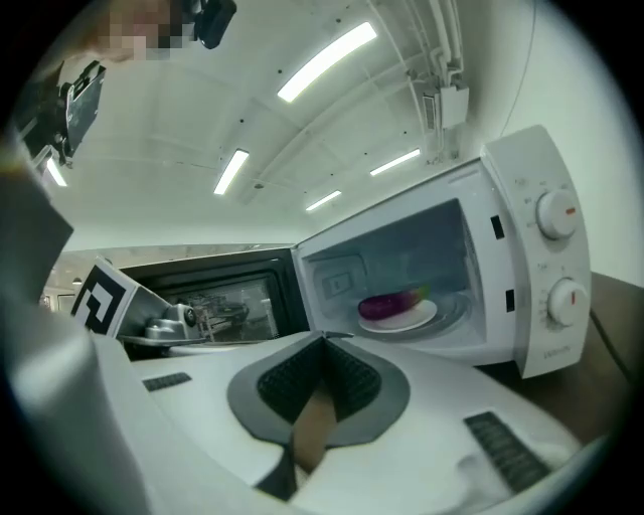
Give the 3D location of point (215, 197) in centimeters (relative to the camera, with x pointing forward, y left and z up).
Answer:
(332.1, 275.3, 147.4)

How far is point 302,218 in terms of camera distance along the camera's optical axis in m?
5.06

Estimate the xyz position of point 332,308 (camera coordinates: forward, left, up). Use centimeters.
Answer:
(36.7, -2.4, -13.3)

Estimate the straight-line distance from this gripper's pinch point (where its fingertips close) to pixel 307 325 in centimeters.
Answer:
21.1

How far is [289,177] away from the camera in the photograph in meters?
3.50

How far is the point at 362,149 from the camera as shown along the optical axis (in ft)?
9.73

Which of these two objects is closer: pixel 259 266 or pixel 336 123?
pixel 259 266

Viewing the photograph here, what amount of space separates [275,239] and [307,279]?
14.264 feet

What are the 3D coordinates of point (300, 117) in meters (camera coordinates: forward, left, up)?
(2.080, 0.388, 2.369)

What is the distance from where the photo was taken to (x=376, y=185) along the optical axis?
409.9 cm

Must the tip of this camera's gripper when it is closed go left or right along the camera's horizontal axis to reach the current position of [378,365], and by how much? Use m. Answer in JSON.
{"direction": "right", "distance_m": 0.032}

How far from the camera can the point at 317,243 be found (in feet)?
0.91

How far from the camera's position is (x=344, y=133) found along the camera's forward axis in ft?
8.16

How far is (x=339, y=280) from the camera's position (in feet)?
1.40

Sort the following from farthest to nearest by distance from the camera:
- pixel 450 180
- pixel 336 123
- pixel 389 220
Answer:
pixel 336 123 → pixel 389 220 → pixel 450 180

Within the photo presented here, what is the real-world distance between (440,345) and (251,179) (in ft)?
13.10

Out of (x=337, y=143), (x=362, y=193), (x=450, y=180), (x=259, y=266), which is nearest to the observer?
(x=450, y=180)

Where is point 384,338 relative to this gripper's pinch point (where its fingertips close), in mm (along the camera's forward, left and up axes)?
(119, -110, -87)

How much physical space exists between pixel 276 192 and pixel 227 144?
5.882ft

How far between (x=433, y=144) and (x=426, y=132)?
58.5 cm

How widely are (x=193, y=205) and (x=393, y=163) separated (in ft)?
15.55

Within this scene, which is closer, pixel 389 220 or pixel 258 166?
pixel 389 220

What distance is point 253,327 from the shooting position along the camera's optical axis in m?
0.25

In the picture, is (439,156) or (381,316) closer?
(381,316)

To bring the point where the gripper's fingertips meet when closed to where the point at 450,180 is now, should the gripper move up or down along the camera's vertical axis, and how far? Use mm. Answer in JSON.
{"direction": "up", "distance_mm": 135}

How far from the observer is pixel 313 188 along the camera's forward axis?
4.13m

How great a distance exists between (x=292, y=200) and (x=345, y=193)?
1694 mm
